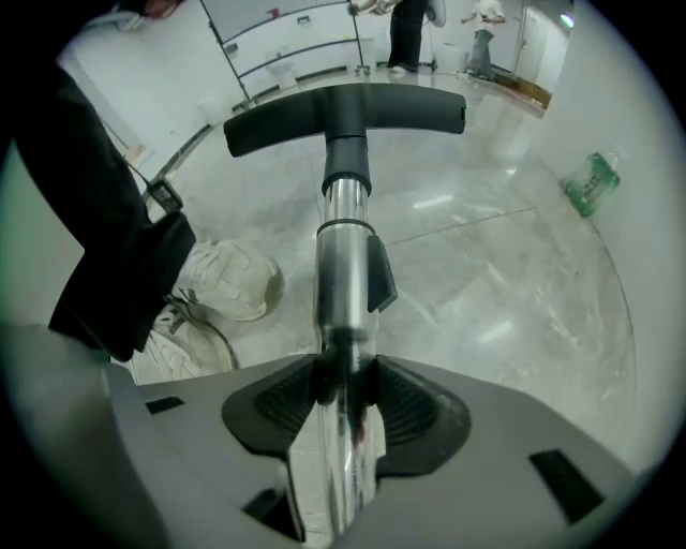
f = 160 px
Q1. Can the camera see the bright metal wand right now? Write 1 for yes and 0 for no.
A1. 1

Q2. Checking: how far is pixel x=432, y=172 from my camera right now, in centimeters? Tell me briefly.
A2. I'd estimate 26.8 centimeters.

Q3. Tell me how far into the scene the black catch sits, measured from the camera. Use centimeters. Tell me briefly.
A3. About 10.6 centimeters.

